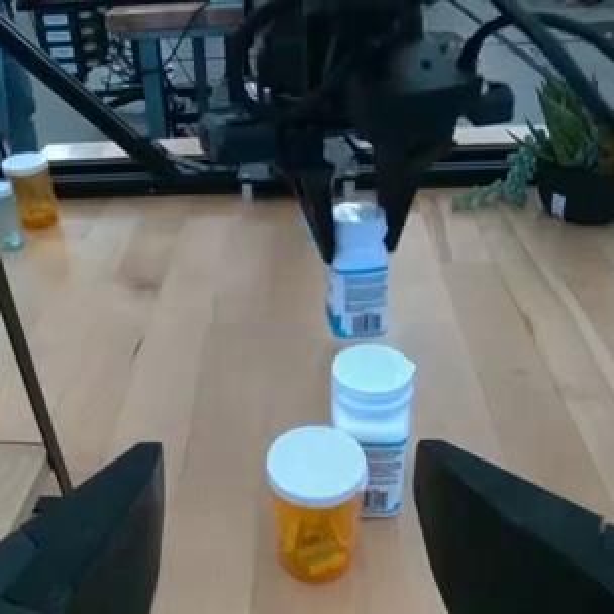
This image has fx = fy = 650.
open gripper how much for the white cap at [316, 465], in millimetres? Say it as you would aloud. Forty-four millimetres.
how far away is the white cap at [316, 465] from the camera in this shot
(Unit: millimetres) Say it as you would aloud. Two hundred ninety-three millimetres.
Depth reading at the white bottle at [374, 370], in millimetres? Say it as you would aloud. Three hundred eighteen millimetres.
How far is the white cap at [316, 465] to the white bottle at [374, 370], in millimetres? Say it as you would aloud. Fifty-eight millimetres.
